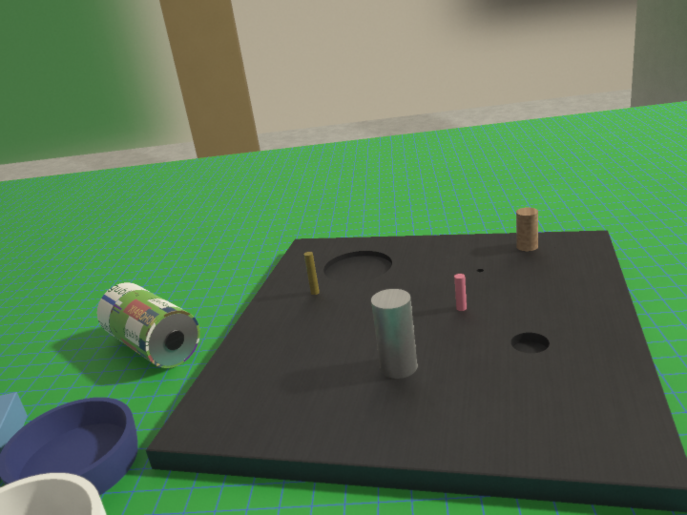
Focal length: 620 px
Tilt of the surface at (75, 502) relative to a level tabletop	88 degrees
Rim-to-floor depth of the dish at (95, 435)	0.5 in
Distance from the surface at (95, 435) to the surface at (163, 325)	2.5 in
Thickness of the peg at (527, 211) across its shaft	0.5 in
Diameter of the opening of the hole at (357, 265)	1.8 in
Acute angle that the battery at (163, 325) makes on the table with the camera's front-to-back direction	41 degrees
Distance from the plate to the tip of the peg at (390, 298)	1.5 in
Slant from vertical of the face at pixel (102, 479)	7 degrees
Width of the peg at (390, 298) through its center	0.7 in
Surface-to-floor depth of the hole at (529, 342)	0.2 in
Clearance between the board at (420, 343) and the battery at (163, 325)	0.6 in
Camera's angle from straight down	65 degrees
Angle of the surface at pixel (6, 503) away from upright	1 degree
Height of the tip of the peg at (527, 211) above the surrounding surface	0.9 in
